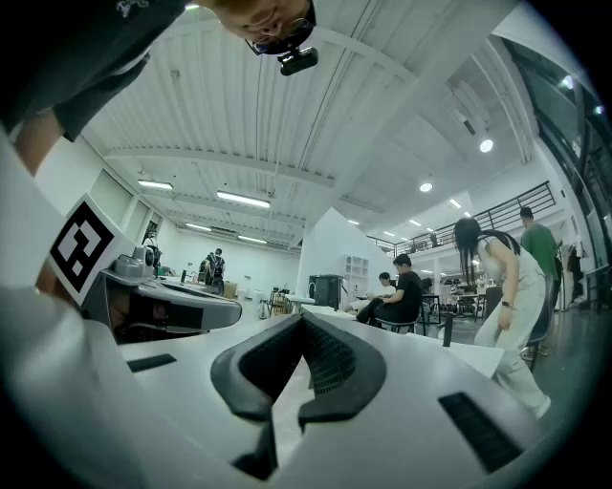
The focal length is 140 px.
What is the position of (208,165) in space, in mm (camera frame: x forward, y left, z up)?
(2297, 1833, 1438)

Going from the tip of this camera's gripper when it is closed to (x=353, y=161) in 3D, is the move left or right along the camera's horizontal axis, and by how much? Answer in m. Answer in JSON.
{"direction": "right", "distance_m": 0.690}

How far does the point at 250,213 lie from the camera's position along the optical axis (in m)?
3.84

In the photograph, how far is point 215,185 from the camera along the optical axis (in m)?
2.93

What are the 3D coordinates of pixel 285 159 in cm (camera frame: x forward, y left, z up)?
(215.2, 30.3, 130.5)

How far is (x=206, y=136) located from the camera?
1681 mm

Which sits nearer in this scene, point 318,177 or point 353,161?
point 353,161

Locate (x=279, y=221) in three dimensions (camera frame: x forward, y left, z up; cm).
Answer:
(404.7, 69.7, 54.7)

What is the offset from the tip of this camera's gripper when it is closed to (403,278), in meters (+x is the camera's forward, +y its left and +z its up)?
(1.382, -1.184, -0.403)

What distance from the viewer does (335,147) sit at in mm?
1822

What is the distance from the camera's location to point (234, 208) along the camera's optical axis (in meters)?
3.74

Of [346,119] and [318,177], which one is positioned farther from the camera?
[318,177]

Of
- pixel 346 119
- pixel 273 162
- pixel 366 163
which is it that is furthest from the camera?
pixel 273 162

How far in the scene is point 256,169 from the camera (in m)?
2.15

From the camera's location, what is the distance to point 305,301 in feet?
8.24

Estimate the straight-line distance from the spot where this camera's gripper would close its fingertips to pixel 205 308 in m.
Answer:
0.09

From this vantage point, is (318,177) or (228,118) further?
(318,177)

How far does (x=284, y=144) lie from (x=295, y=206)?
1771 mm

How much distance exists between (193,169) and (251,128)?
176.2 cm

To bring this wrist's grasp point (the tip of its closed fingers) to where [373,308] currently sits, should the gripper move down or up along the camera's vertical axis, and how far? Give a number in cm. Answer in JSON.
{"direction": "down", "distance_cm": 89.2}

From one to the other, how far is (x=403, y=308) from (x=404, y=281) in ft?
1.05

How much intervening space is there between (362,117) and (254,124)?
137.3 centimetres

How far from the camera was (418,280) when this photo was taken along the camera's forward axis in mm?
1434

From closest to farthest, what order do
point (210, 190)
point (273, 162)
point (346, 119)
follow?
point (346, 119), point (273, 162), point (210, 190)

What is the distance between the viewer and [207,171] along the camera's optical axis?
246.3 cm

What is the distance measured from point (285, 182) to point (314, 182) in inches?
26.59

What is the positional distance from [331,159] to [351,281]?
11.665 ft
